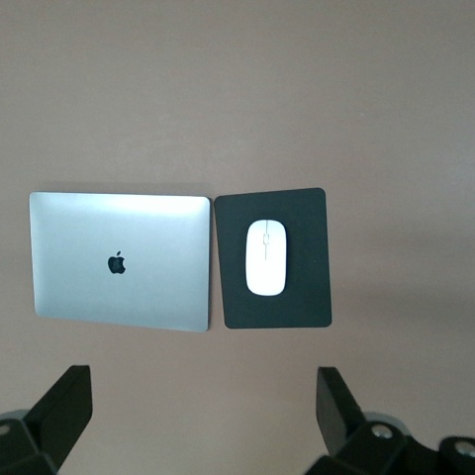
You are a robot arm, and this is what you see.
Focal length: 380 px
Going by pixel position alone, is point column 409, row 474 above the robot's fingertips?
no

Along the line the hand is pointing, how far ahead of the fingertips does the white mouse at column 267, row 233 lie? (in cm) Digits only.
39.5

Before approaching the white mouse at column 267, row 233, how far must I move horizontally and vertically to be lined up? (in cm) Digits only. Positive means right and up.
6.7, 4.0

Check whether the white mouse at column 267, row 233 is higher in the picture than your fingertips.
yes

